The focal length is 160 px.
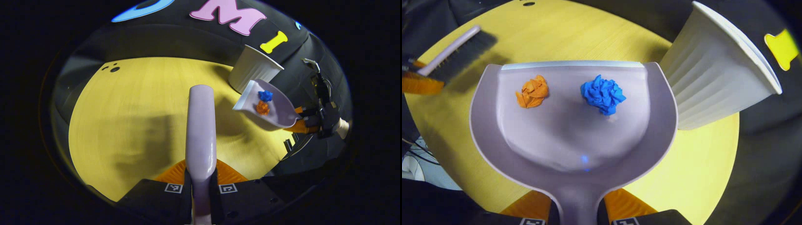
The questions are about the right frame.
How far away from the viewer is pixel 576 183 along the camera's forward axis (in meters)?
0.12

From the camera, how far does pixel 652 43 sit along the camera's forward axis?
14.41 inches

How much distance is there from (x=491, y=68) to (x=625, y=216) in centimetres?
21.1

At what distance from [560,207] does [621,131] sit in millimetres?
104

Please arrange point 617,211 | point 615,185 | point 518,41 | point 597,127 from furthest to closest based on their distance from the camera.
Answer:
point 518,41
point 597,127
point 615,185
point 617,211

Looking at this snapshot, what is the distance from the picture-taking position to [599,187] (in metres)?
0.12

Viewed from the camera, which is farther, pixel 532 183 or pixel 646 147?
pixel 646 147

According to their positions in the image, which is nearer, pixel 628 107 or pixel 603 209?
pixel 603 209

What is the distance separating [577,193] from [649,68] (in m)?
0.17

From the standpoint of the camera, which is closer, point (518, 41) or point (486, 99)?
point (486, 99)

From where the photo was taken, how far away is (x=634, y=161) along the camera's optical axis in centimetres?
14.2

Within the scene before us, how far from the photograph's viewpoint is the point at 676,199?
20.7 cm

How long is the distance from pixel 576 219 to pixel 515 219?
0.04 meters

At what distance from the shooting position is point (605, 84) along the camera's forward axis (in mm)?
164

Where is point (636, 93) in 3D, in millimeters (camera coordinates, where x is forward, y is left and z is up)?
(177, -41, 25)

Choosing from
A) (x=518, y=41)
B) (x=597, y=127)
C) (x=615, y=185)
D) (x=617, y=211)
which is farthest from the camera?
(x=518, y=41)

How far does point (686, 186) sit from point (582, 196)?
21.8 centimetres

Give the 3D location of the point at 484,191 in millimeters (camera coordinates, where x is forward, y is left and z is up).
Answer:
(153, 167, -138)

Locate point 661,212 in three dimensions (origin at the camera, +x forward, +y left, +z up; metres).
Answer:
(0.073, -0.040, -0.070)

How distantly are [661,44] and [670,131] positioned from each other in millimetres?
342

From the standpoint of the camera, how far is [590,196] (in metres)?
0.10

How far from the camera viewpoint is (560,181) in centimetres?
12.1

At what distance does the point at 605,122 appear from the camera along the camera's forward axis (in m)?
0.16
